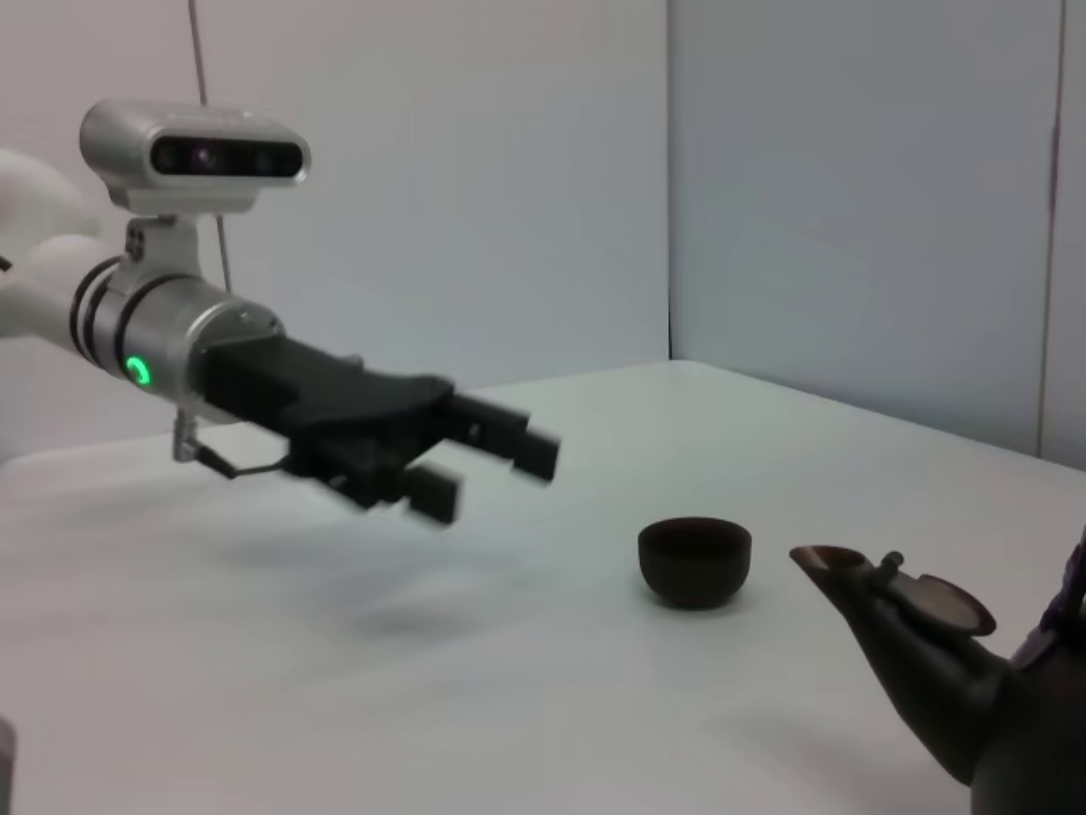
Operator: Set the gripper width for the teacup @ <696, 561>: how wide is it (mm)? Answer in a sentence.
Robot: The true width of the teacup @ <696, 561> is 48 mm.
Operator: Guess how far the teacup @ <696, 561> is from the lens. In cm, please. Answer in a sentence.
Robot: The depth of the teacup @ <696, 561> is 44.4 cm.
